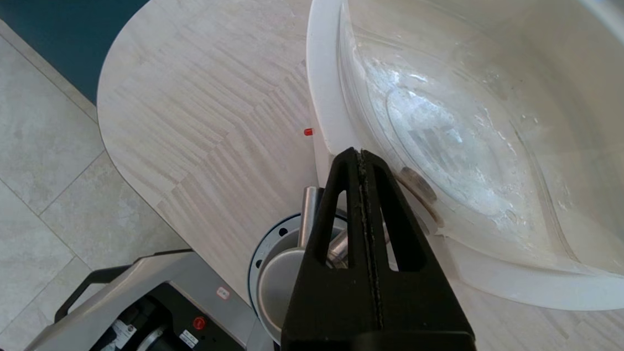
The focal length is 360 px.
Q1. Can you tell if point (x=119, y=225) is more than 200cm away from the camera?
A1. No.

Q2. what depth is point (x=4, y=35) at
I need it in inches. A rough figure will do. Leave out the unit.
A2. 56

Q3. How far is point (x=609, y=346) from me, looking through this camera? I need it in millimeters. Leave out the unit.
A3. 310

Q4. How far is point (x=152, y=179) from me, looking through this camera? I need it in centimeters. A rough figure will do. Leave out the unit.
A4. 40

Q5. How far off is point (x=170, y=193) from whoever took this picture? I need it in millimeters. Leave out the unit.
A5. 394

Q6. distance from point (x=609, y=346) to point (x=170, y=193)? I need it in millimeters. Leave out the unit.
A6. 458

